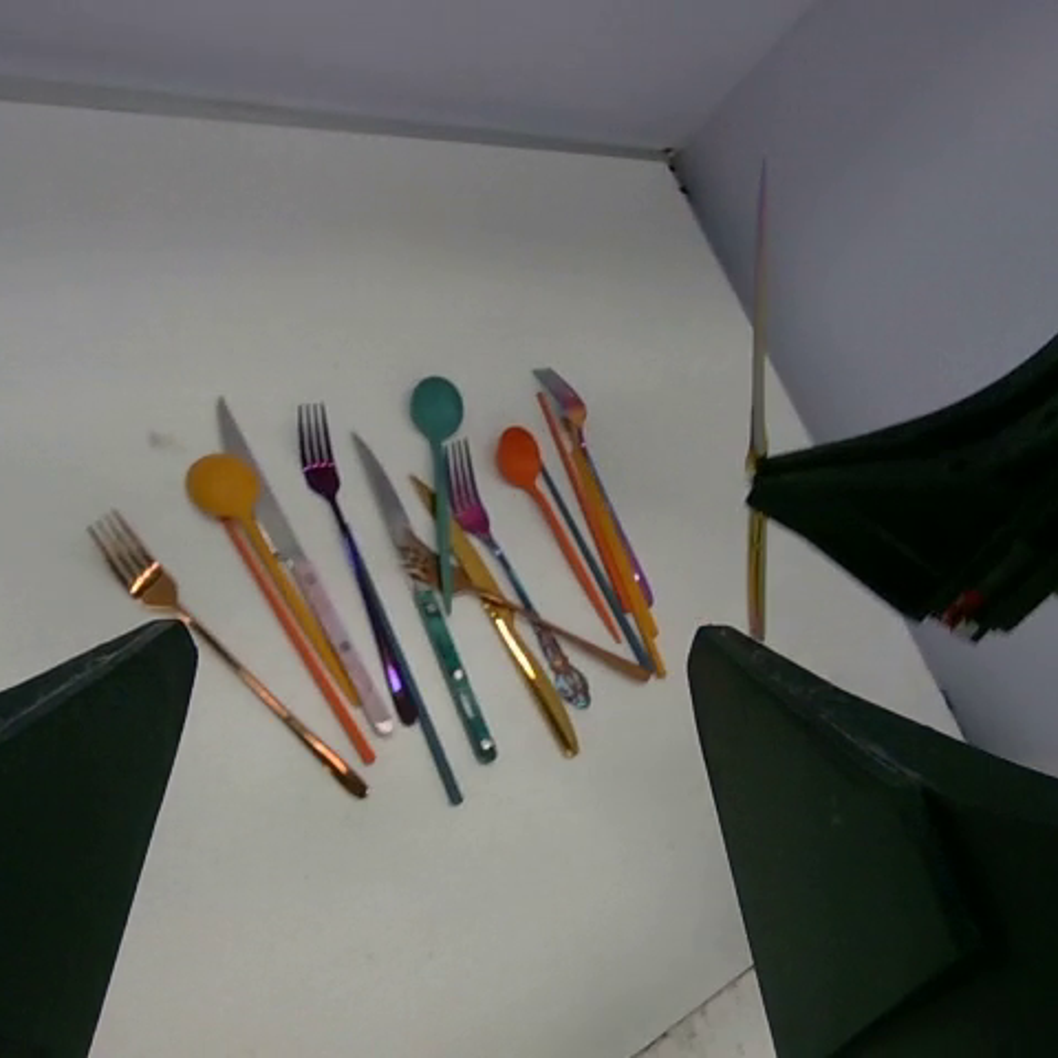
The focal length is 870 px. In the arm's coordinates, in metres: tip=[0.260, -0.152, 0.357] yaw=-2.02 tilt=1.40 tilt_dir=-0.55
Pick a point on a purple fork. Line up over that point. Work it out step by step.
Purple fork: pixel (353, 569)
Where the gripper would land: (123, 866)
Error right in the picture ≈ 0.105 m
Error up in the picture ≈ 0.183 m
Picture right, in the arm's axes = (cos(yaw), sin(yaw)) = (cos(-2.02), sin(-2.02)) = (-0.434, -0.901)
Picture up, in the arm's axes = (-sin(yaw), cos(yaw)) = (0.901, -0.434)
Move = error right * picture right + error up * picture up = 0.105 * (-0.434, -0.901) + 0.183 * (0.901, -0.434) = (0.119, -0.174) m
Goal = tip + move = (0.260, -0.152) + (0.119, -0.174) = (0.379, -0.326) m
Distance to move = sqrt(0.119^2 + (-0.174)^2) = 0.211 m
Already lined up (within 0.02 m)? 0.211 >= 0.02, so no
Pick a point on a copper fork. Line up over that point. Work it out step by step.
Copper fork: pixel (217, 651)
Where the gripper would land: (123, 866)
Error right in the picture ≈ 0.029 m
Error up in the picture ≈ 0.115 m
Picture right, in the arm's axes = (cos(yaw), sin(yaw)) = (cos(-2.02), sin(-2.02)) = (-0.434, -0.901)
Picture up, in the arm's axes = (-sin(yaw), cos(yaw)) = (0.901, -0.434)
Move = error right * picture right + error up * picture up = 0.029 * (-0.434, -0.901) + 0.115 * (0.901, -0.434) = (0.091, -0.076) m
Goal = tip + move = (0.260, -0.152) + (0.091, -0.076) = (0.351, -0.228) m
Distance to move = sqrt(0.091^2 + (-0.076)^2) = 0.119 m
Already lined up (within 0.02 m)? 0.119 >= 0.02, so no
